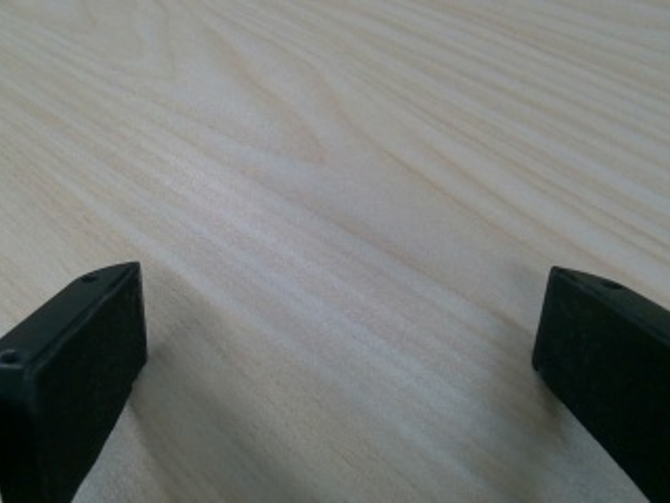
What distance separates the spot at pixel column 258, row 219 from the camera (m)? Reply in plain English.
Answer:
Relative to the camera, the spot at pixel column 258, row 219 sits at a depth of 0.117 m.
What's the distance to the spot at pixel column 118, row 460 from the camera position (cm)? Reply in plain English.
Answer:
From where the picture was taken, the spot at pixel column 118, row 460 is about 8.9 cm away.
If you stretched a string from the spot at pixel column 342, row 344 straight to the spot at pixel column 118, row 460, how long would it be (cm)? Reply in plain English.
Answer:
A straight line from the spot at pixel column 342, row 344 to the spot at pixel column 118, row 460 would be 5.3 cm long.
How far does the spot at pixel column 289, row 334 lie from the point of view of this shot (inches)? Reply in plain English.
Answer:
From the lens, the spot at pixel column 289, row 334 is about 4.1 in away.
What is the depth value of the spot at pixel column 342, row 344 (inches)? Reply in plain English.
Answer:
From the lens, the spot at pixel column 342, row 344 is about 4.1 in away.
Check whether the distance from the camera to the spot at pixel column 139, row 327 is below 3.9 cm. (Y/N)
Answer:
N
